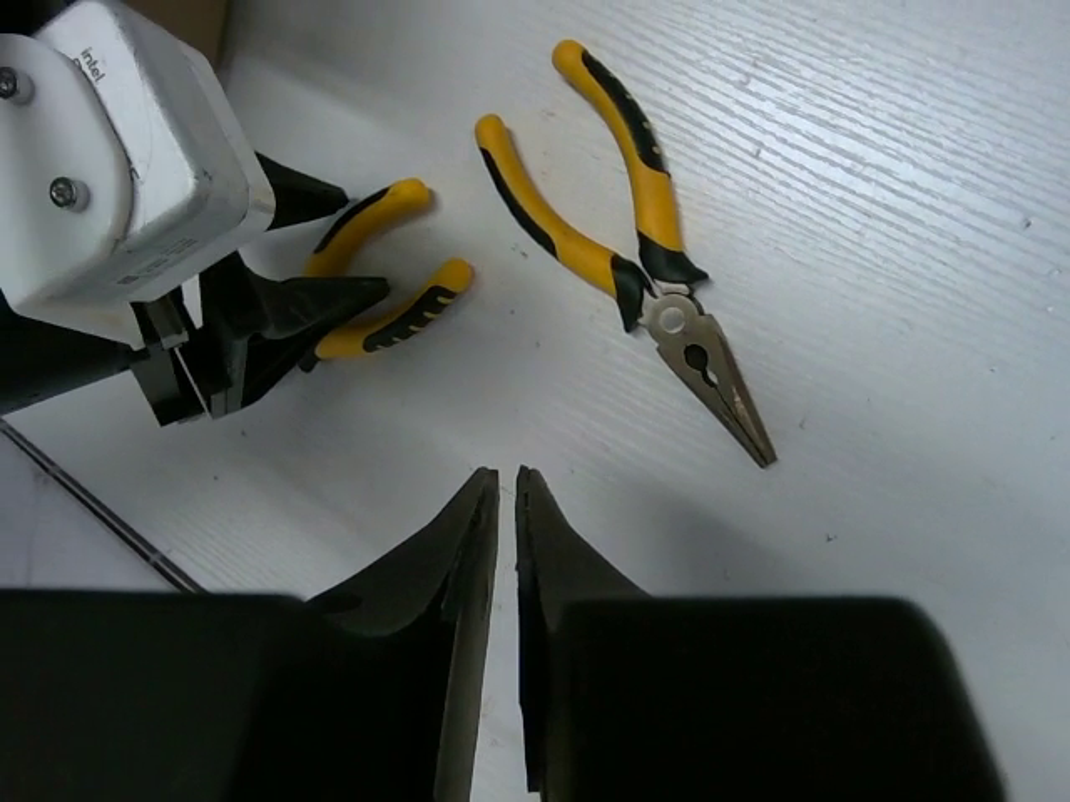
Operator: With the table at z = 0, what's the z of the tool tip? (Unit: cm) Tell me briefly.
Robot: The tips are 11.0 cm up.
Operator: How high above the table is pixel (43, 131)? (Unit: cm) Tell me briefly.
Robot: Its height is 16.7 cm.
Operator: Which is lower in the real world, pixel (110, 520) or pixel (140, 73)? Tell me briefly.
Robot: Pixel (110, 520) is lower.
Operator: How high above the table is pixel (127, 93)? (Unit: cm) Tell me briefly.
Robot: Its height is 16.1 cm.
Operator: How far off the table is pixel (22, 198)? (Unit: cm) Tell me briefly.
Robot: It's 16.7 cm up.
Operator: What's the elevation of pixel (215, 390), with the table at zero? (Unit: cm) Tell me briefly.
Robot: Its height is 8.6 cm.
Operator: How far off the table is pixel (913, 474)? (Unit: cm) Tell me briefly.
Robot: Its height is 0.0 cm.
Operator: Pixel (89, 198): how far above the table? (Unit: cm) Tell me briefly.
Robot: It's 16.3 cm up.
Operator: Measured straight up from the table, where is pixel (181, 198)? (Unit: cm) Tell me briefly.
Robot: Its height is 15.5 cm.
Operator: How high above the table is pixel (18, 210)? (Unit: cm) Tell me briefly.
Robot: Its height is 16.7 cm.
